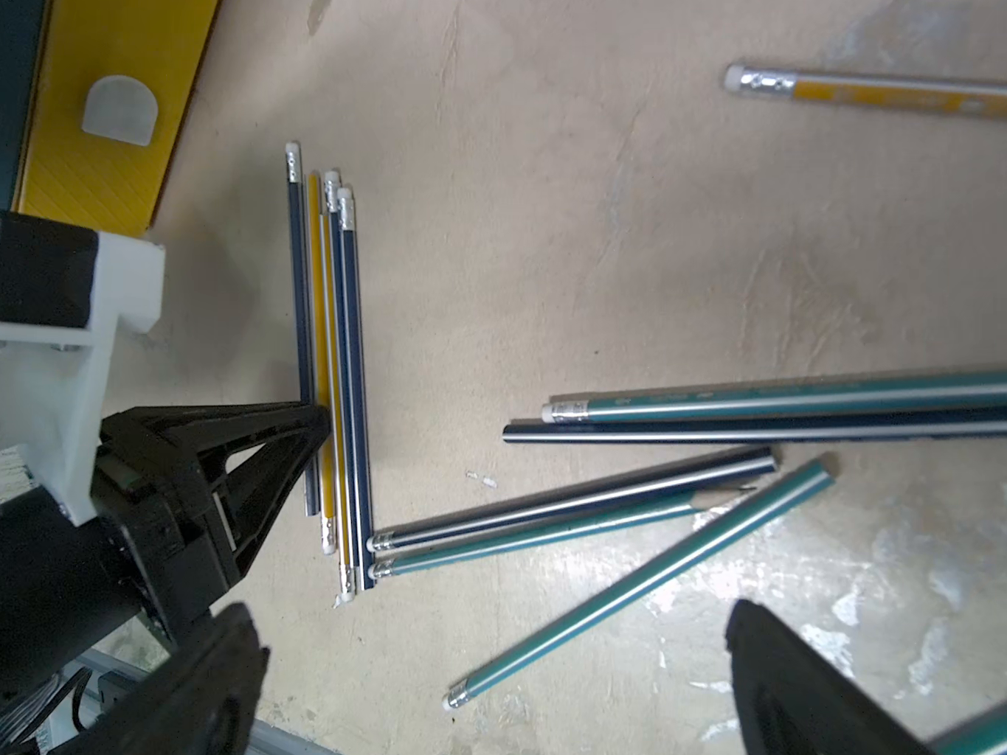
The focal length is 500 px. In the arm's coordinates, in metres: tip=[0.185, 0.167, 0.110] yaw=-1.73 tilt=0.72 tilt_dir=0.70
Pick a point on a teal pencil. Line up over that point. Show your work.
Teal pencil: at (635, 581)
Going straight down, the gripper lands at: (646, 506)
Gap right in the picture ≈ -0.005 m
Gap up in the picture ≈ -0.027 m
Picture right, in the arm's axes = (cos(yaw), sin(yaw)) = (cos(-1.73), sin(-1.73)) = (-0.159, -0.987)
Picture up, in the arm's axes = (-sin(yaw), cos(yaw)) = (0.987, -0.159)
Move = gap right · picture right + gap up · picture up = -0.005 · (-0.159, -0.987) + (-0.027) · (0.987, -0.159) = (-0.026, 0.009) m
Target = tip + move = (0.185, 0.167) + (-0.026, 0.009) = (0.159, 0.176) m
Length of the move = √((-0.026)² + 0.009²) = 0.028 m
Lined up before moving (within 0.02 m)? 0.028 ≥ 0.02, so no
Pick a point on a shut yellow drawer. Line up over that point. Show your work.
Shut yellow drawer: at (114, 68)
Going straight down, the gripper lands at: (646, 506)
Gap right in the picture ≈ -0.287 m
Gap up in the picture ≈ 0.196 m
Picture right, in the arm's axes = (cos(yaw), sin(yaw)) = (cos(-1.73), sin(-1.73)) = (-0.159, -0.987)
Picture up, in the arm's axes = (-sin(yaw), cos(yaw)) = (0.987, -0.159)
Move = gap right · picture right + gap up · picture up = -0.287 · (-0.159, -0.987) + 0.196 · (0.987, -0.159) = (0.239, 0.252) m
Target = tip + move = (0.185, 0.167) + (0.239, 0.252) = (0.424, 0.419) m
Length of the move = √(0.239² + 0.252²) = 0.347 m
Lined up before moving (within 0.02 m)? 0.347 ≥ 0.02, so no
